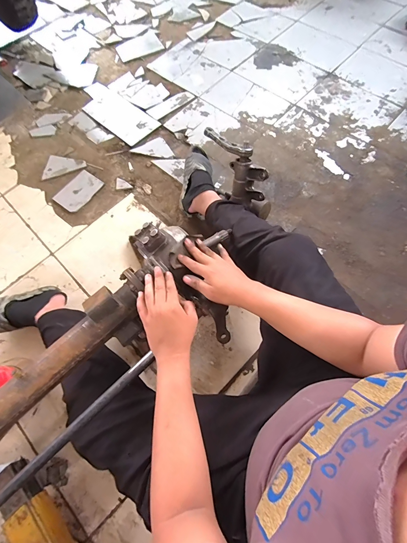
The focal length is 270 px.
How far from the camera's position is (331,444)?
0.883 ft

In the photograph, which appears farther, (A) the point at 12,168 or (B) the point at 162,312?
(A) the point at 12,168

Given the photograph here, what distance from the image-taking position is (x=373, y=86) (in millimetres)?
1203

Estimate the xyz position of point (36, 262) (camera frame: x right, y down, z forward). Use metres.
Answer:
(-0.622, -0.033, 0.991)

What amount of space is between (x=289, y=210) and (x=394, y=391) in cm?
83.3

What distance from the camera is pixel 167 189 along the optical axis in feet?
3.63

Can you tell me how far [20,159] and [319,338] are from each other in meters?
1.33

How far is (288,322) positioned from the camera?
51.1cm

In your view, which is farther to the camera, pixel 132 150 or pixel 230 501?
pixel 132 150

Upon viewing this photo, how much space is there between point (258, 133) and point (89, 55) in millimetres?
971

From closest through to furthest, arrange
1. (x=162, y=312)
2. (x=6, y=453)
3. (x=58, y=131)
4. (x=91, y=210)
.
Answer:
(x=162, y=312)
(x=6, y=453)
(x=91, y=210)
(x=58, y=131)

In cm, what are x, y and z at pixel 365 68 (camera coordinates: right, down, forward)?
(74.7, -93.9, 123.1)

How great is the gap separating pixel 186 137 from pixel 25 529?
1.36 metres

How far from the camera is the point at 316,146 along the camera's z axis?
113.0cm

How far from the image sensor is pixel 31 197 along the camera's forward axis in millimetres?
1079

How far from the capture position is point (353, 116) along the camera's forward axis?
3.829 feet

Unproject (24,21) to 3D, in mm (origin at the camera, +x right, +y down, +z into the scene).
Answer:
(-816, -1137, 1213)

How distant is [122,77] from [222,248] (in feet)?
3.96

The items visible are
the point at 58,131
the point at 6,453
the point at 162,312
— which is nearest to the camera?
the point at 162,312

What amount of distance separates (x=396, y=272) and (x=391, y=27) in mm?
1302

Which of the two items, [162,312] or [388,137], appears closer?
[162,312]

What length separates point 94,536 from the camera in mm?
691

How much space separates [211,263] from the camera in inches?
22.05
